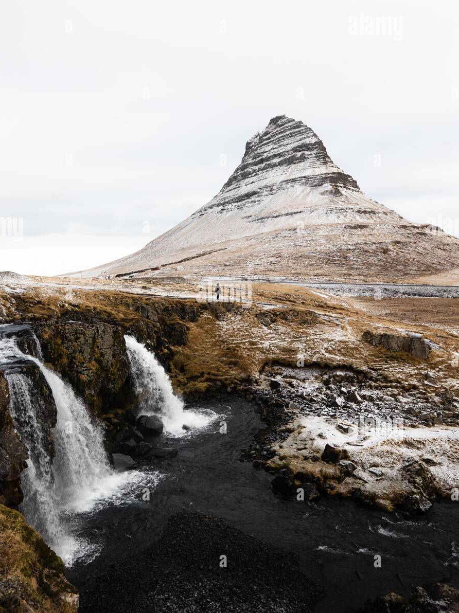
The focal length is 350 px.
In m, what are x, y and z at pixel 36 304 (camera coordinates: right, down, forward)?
(-18.35, -0.11, 33.26)

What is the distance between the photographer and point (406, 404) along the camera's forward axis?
99.6ft

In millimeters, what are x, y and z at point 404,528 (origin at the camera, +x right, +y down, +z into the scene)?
(8775, 11180, 17465)

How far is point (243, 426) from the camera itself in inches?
1114

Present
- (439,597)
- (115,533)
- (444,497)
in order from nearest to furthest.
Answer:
1. (439,597)
2. (115,533)
3. (444,497)

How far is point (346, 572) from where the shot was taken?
584 inches

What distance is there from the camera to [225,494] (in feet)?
65.5

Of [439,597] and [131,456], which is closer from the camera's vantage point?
[439,597]

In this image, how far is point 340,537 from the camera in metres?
16.8

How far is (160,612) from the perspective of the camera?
12.6 m

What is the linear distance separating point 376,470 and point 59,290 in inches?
1364

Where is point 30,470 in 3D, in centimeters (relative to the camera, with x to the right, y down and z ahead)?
(-1006, 831, 1737)

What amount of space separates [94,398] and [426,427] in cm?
2487

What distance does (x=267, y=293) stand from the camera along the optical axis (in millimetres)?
65559

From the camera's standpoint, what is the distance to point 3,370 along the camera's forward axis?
19.7 metres

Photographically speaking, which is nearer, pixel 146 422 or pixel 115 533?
pixel 115 533

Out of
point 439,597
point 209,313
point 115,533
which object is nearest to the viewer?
point 439,597

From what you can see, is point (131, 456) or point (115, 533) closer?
point (115, 533)

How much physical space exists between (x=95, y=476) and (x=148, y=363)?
1271cm

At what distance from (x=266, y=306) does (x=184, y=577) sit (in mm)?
40486

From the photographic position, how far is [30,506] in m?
16.5

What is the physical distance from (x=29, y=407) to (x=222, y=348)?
2384 cm

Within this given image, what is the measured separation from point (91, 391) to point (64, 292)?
16829 mm
